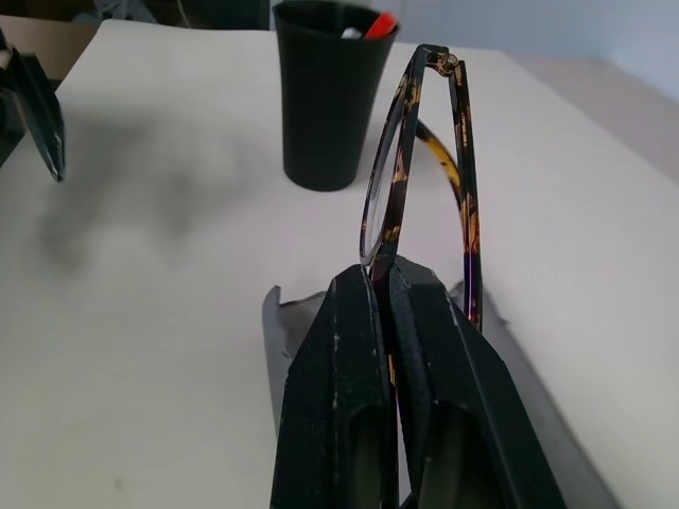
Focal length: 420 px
Is the surface at [90, 207] farther from the camera than the surface at [66, 285]?
Answer:
yes
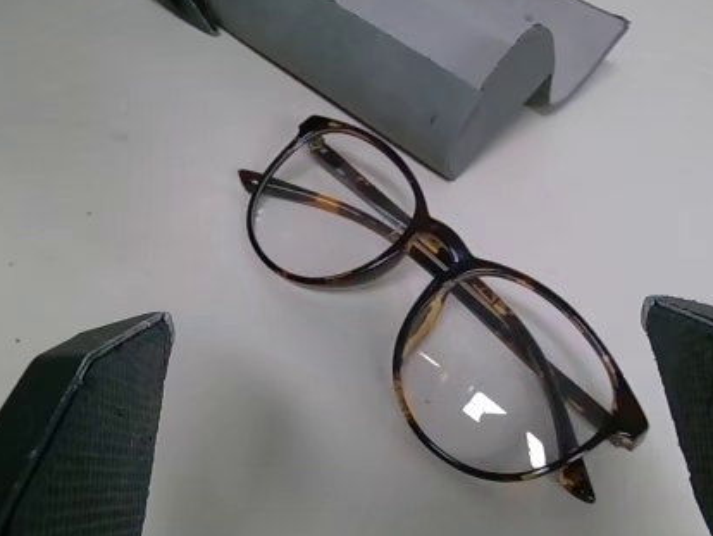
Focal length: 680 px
Is the surface at [434, 257] farther from the camera than the surface at [2, 283]?
Answer:
yes
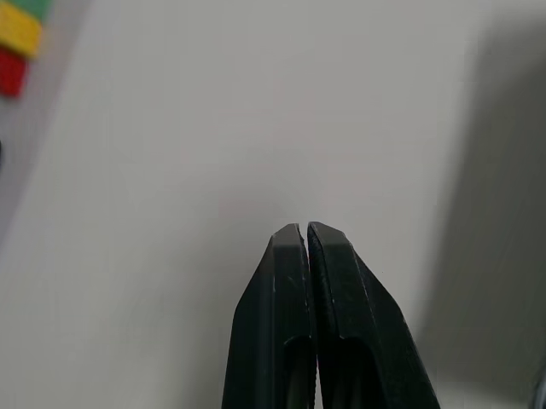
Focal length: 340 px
Is the surface at [242, 333] farther from the camera than the surface at [415, 233]?
Answer:
no
